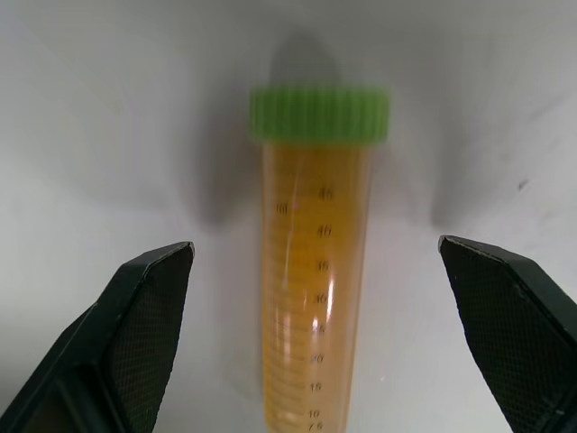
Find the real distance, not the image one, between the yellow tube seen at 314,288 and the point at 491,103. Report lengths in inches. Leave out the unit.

2.7

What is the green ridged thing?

It is the screw cap of a tube.

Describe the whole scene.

An orange-yellow tube with a green lid and printed volume markings lies or stands against a pale, plain surface. Two black gripper fingers reach in from the lower left and lower right, one on each side of the tube. The picture is slightly blurry, and there are soft shadows on the surface.

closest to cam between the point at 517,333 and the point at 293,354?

point at 517,333

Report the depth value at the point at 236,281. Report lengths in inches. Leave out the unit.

4.7

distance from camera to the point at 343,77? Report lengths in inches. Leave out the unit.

3.8

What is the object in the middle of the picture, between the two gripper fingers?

A capped plastic centrifuge tube

